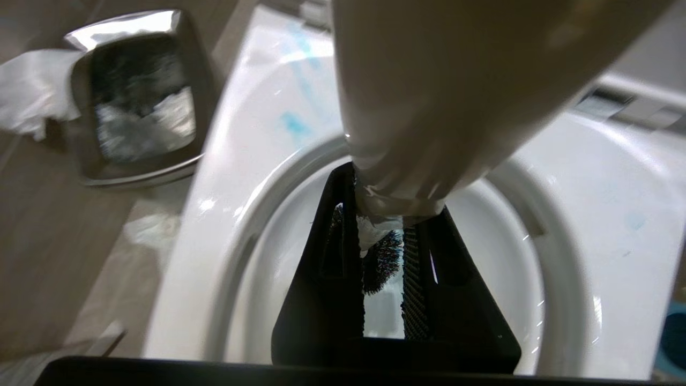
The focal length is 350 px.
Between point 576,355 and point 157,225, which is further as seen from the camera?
point 157,225

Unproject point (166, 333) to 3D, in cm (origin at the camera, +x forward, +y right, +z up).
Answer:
(25.4, -13.1, -10.5)

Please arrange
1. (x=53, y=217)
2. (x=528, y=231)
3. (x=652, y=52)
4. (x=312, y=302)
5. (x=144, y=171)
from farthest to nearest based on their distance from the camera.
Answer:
(x=53, y=217) → (x=144, y=171) → (x=528, y=231) → (x=652, y=52) → (x=312, y=302)

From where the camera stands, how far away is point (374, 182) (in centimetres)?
9.0

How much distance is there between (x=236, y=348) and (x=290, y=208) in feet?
0.442

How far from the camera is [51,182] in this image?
0.513m

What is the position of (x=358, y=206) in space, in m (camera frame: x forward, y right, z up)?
(0.108, 0.004, -0.004)

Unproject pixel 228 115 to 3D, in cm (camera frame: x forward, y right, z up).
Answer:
(28.9, -9.6, 6.4)

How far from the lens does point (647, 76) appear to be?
243 mm

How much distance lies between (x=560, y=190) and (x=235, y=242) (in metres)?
0.265

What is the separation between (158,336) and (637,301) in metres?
0.366

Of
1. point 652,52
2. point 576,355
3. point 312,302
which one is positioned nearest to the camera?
point 312,302

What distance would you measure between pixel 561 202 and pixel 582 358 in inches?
4.80

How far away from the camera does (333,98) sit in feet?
0.965

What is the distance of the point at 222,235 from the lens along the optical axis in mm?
270

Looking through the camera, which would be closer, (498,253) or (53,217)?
(498,253)

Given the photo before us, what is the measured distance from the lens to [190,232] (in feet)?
0.888

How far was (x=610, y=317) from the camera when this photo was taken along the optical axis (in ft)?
0.864

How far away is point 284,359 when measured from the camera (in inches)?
2.69

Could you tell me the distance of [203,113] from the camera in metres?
0.429

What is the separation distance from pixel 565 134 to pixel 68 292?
0.798 m

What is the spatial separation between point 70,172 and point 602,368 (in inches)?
27.75

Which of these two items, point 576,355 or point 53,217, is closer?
point 576,355
